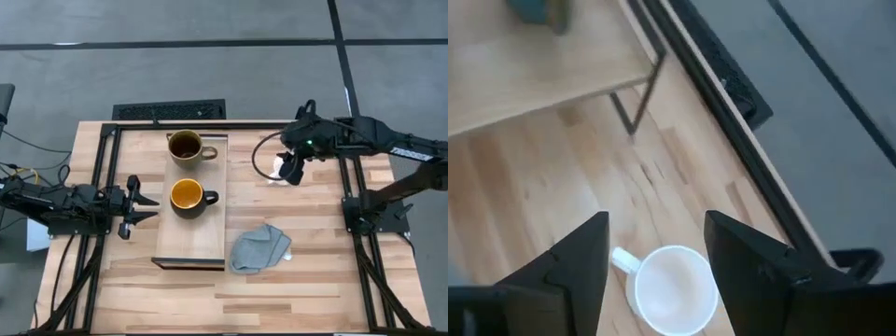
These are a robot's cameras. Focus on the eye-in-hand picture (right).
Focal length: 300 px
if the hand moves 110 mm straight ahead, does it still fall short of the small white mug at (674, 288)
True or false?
true
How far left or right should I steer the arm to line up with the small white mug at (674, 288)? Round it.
0.04 m right to line up with the small white mug at (674, 288).
